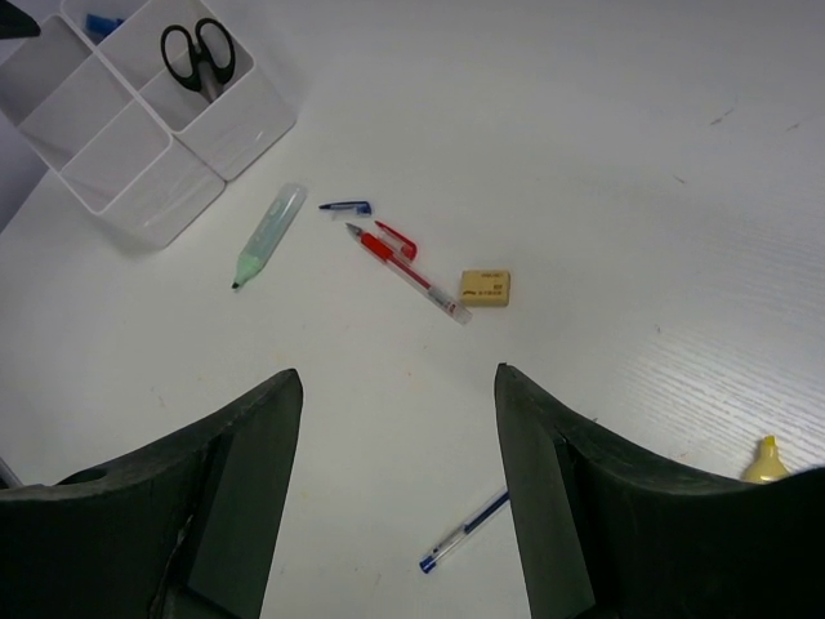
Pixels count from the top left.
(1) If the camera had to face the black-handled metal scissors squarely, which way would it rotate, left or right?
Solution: left
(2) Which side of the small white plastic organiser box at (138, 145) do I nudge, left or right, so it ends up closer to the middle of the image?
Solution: left
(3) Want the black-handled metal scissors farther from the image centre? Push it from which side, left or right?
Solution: right
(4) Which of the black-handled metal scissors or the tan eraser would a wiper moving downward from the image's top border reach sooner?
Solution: the black-handled metal scissors
